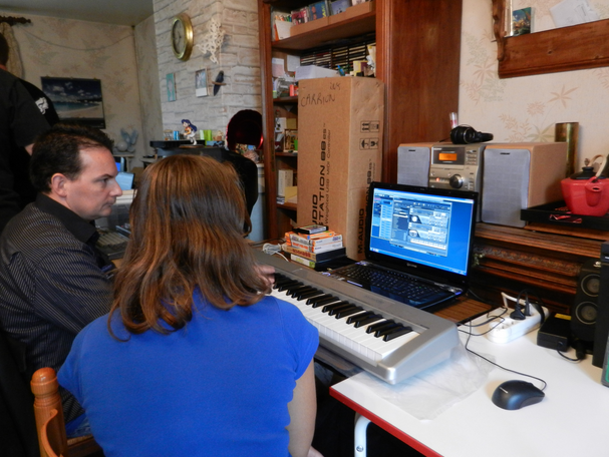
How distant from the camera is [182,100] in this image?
141 inches

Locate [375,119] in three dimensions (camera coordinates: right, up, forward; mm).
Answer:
(286, 437, 1807)

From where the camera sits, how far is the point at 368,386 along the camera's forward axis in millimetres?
1006

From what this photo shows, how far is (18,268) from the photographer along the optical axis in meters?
1.12

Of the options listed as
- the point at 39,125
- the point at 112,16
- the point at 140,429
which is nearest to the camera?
the point at 140,429

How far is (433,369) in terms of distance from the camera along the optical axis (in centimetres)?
106

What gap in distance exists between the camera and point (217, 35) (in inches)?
112

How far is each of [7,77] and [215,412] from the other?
167 centimetres

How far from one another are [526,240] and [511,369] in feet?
1.43

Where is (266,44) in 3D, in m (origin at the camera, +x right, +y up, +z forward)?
(-0.21, 1.00, 2.43)

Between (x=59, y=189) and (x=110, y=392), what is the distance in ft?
2.70

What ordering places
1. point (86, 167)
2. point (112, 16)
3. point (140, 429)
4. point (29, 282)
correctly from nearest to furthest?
point (140, 429) → point (29, 282) → point (86, 167) → point (112, 16)

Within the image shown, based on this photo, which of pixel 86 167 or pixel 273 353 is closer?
pixel 273 353

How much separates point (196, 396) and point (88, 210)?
902 mm

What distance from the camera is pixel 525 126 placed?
1.76 metres

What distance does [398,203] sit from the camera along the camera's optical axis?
60.8 inches

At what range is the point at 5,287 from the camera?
1137mm

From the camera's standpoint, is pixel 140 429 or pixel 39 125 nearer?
pixel 140 429

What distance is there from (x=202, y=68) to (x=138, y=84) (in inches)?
144

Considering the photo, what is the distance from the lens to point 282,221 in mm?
2653

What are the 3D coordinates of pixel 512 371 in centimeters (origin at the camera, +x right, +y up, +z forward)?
(48, -33, 104)

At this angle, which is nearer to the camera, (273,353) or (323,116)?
(273,353)

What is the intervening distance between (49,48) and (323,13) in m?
4.94
